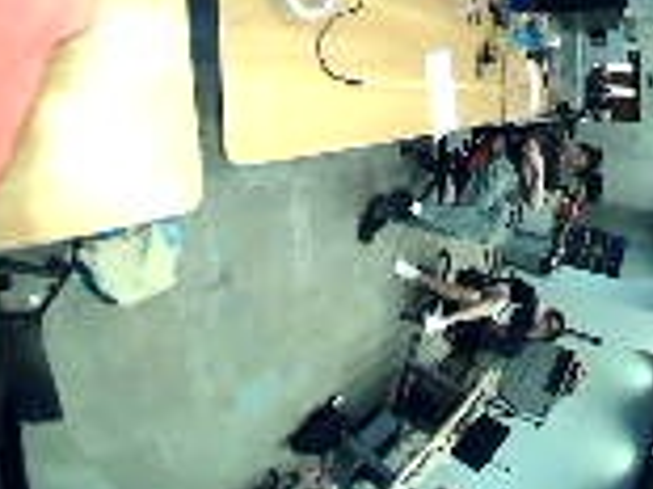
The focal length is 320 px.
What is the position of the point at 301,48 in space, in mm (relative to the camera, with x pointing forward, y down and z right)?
(466, -312, -27)

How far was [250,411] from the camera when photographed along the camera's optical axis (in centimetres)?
180.1

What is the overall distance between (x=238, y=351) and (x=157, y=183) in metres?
1.443

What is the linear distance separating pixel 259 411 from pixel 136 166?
1.875 m

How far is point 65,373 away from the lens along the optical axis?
1.046m

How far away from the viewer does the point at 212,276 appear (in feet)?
4.635

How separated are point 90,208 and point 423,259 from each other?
2637 mm

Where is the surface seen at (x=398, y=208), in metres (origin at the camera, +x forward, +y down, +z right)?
(1.879, -0.188, 0.405)

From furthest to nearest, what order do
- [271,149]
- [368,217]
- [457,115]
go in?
[368,217] > [457,115] > [271,149]

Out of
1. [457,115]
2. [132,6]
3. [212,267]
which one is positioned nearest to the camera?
[132,6]

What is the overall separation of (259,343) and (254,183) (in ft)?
2.738

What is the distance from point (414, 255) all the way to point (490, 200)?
39.03 inches

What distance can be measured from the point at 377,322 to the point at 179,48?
7.656 feet

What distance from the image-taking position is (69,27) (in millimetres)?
199

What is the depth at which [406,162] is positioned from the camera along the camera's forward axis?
228.0cm

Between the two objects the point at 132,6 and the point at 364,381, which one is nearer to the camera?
the point at 132,6

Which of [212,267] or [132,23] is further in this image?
[212,267]

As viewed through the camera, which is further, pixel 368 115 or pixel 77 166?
pixel 368 115

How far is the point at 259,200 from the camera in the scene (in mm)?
1488

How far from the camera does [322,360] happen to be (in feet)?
6.905

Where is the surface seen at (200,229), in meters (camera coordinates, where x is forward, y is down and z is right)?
(1.315, -0.047, -0.523)

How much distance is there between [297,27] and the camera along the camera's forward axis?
0.448m

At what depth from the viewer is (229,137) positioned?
42.4 cm
